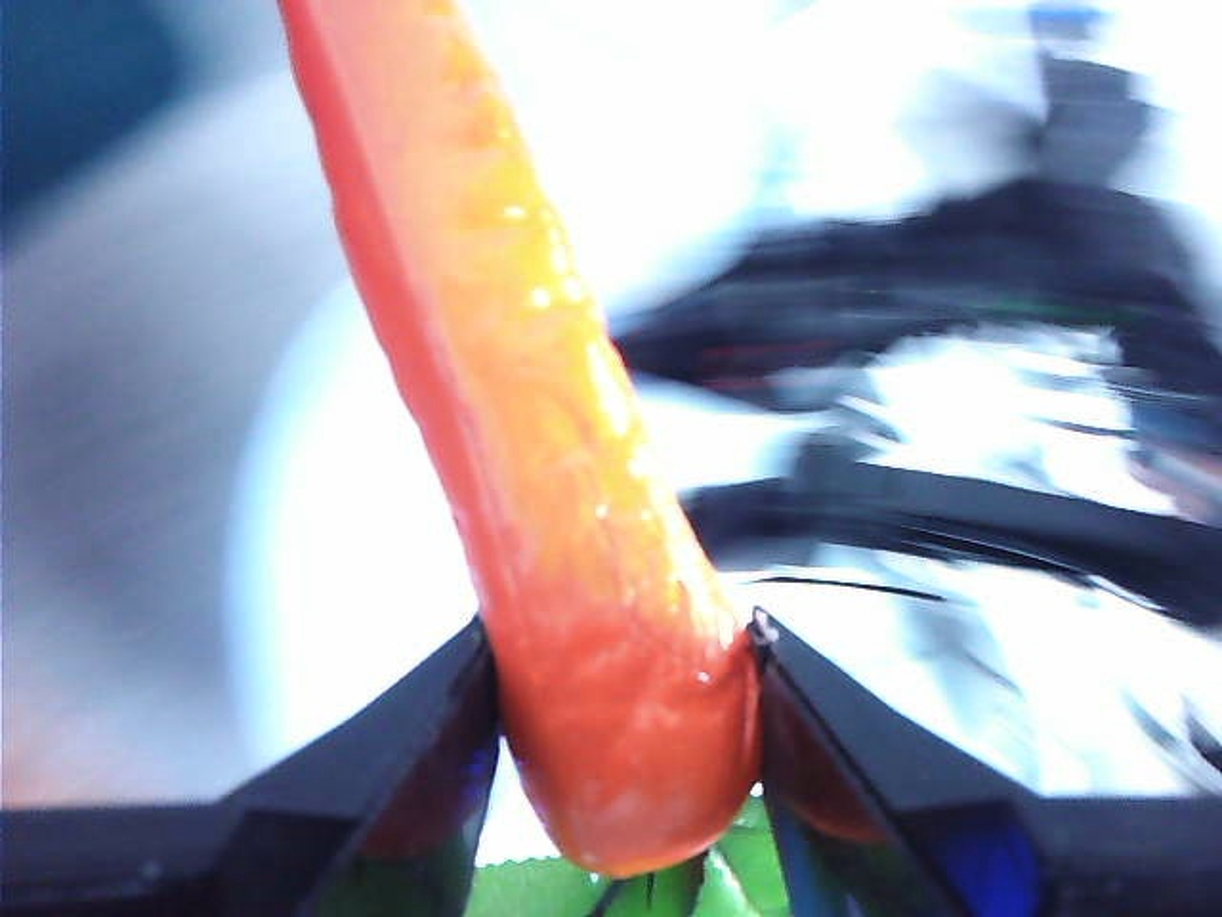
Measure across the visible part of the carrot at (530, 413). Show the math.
True size ≈ 3.0 cm
Edges: (429, 448), (631, 380)
Size in pixels = √((631 - 429)² + (448 - 380)²) = 213 px
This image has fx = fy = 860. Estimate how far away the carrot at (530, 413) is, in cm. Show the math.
Distance = focal length · true size / size in pixels = 860 · 3.0 / 213 = 12.1 cm
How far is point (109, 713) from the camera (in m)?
0.31
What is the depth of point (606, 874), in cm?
11.3
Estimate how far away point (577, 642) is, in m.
0.11
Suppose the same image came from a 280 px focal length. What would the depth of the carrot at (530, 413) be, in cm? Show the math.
Distance = focal length · true size / size in pixels = 280 · 3.0 / 213 = 3.9 cm
